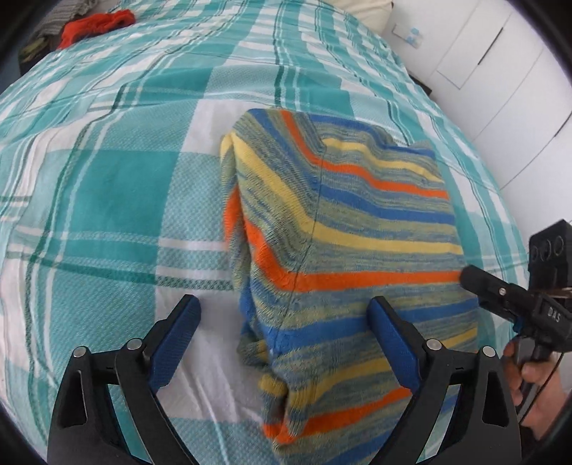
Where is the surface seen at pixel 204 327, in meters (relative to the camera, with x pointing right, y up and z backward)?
(-0.038, -0.044, -0.096)

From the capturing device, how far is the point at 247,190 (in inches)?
4.40

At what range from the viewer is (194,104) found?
16.1cm

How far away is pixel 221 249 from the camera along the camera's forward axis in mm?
115

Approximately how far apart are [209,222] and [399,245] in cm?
12.2

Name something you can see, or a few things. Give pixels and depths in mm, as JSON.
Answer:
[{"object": "checked bedspread", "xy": [107, 186], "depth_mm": 108}, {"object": "striped knit garment", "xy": [343, 229], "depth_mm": 122}]

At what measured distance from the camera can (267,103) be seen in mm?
187

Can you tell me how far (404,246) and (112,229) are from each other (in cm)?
18.5

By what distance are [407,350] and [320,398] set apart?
1.77 inches

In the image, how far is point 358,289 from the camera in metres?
0.11

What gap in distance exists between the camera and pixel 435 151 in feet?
0.87

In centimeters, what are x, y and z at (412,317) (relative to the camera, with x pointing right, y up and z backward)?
(7.7, -4.7, -10.7)

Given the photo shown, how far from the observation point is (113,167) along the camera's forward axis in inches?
4.51

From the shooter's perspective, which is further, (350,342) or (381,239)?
(381,239)

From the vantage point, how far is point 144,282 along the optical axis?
0.10 metres

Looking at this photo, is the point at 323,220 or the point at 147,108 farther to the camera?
the point at 147,108

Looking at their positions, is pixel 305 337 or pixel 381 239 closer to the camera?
pixel 305 337
